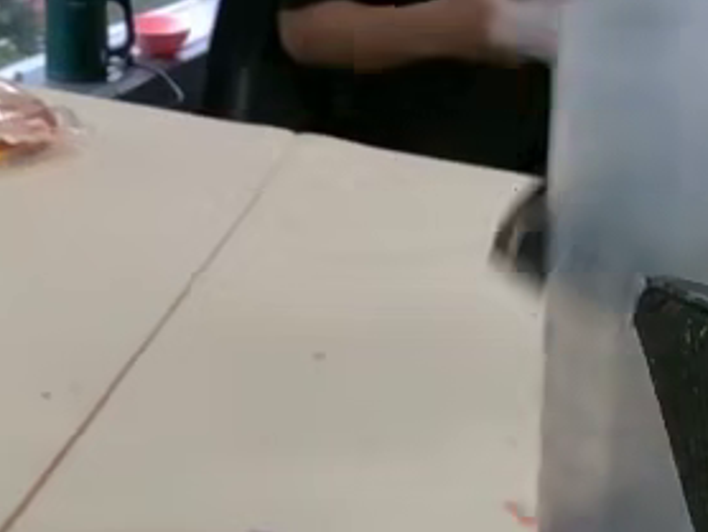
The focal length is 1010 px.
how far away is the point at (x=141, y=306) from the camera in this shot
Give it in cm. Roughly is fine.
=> ~54 centimeters
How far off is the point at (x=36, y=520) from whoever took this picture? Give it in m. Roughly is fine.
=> ~0.39 meters
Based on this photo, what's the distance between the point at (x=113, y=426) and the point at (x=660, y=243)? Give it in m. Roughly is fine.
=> ~0.36 meters
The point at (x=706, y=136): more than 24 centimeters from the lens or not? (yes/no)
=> No
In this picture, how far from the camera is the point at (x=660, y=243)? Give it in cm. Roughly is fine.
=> ~13 centimeters
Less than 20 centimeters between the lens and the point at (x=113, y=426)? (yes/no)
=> No
